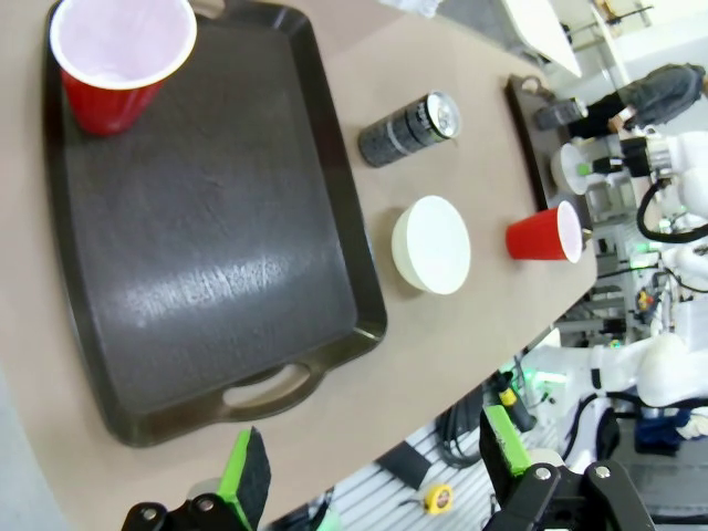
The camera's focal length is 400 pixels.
In this picture, how far from the camera is the spot at 132,414? The picture puts the spot at 132,414 at a depth of 28.2 centimeters.
what is distance between the can located at 409,129 and the spot at 423,209 In the real scene, the can located at 409,129 and the spot at 423,209 are separated by 9.5 centimeters, point to point.
Which is closer to where the photo was taken from, the spot at 306,290 or the spot at 550,167? Of the spot at 306,290 and the spot at 550,167, the shallower in depth is the spot at 306,290.
